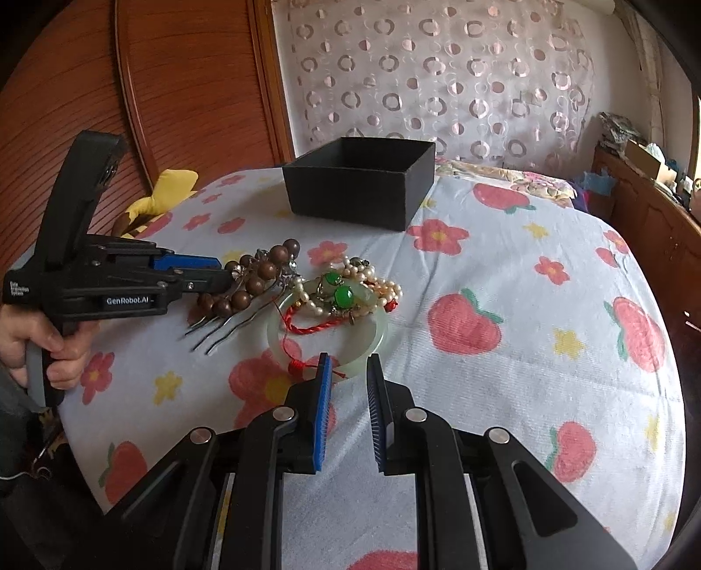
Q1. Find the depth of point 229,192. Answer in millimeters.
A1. 373 mm

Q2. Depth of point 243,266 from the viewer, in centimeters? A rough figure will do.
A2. 19 cm

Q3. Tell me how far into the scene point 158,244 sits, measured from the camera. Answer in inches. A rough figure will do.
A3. 11 in

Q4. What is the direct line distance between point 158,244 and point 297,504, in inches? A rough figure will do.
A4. 13 in

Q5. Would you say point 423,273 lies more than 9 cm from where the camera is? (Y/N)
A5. Y

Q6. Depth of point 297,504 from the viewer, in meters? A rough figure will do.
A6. 0.09 m

